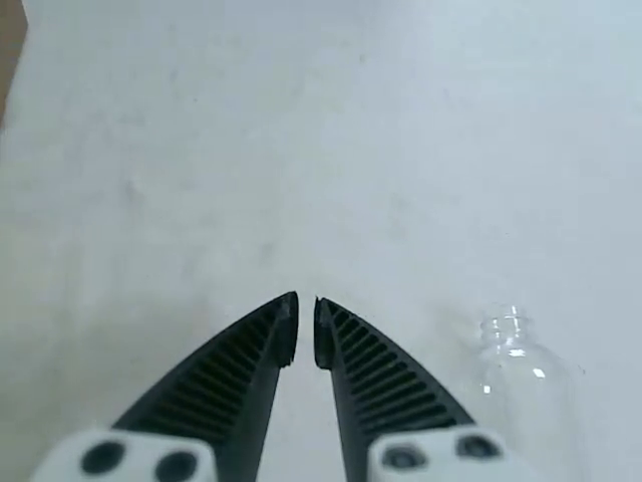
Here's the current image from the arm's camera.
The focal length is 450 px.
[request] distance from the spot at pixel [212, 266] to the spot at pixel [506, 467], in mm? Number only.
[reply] 148
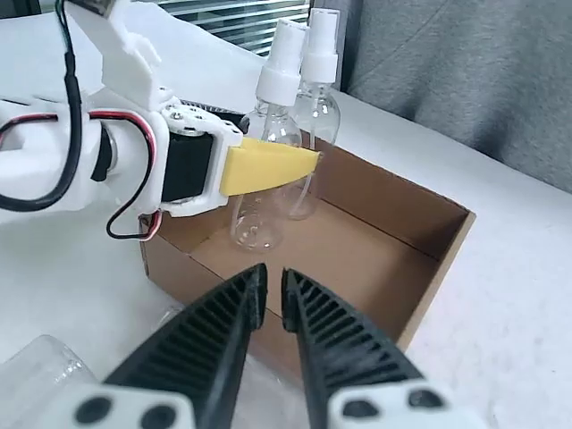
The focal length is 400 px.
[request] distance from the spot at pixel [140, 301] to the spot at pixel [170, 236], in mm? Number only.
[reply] 43
